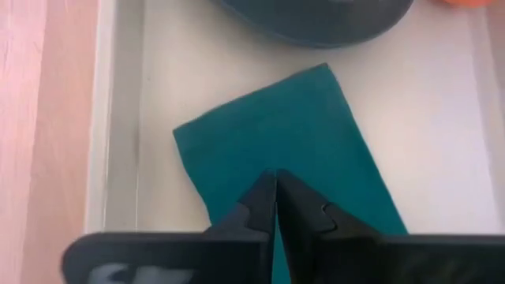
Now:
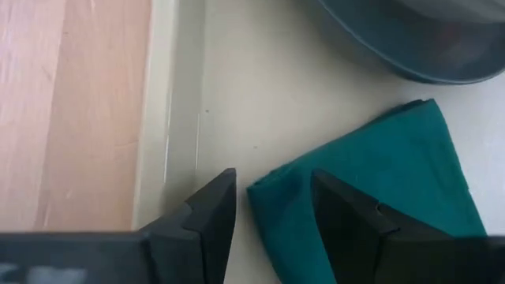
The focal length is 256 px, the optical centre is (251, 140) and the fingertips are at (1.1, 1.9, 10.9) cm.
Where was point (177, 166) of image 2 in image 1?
[122, 120]
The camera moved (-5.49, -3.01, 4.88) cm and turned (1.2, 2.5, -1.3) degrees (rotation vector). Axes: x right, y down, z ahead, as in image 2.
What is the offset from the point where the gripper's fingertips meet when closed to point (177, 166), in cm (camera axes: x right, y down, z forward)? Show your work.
Match in image 1: (122, 120)
Lens distortion: small
Without the rotation = (122, 120) rotated by (-1.2, -2.5, 1.3) degrees = (108, 122)
Parallax in x = 108 - 177 = -69 px
Pixels from centre = 108 - 251 = -143 px
Depth = (focal length * move right - pixels from centre * move ahead) / parallax = (256 * (-5.49) - (-143) * 4.88) / (-69) = (-1405.44 - (-697.84)) / (-69) = -707.6 / (-69) = 10.3 cm
Right of the camera = (x - centre x) * depth / focal length = (177 - 251) * 10.3 / 256 = -3.0 cm
Down from the camera = (y - centre y) * depth / focal length = (166 - 140) * 10.3 / 256 = 1.0 cm
Offset = (right, down, depth) - fingertips = (-3.0, 1.0, 10.3) - (1.1, 1.9, 10.9) = (-4.1, -0.9, -0.6) cm
Is that point where the fingertips would close? maybe
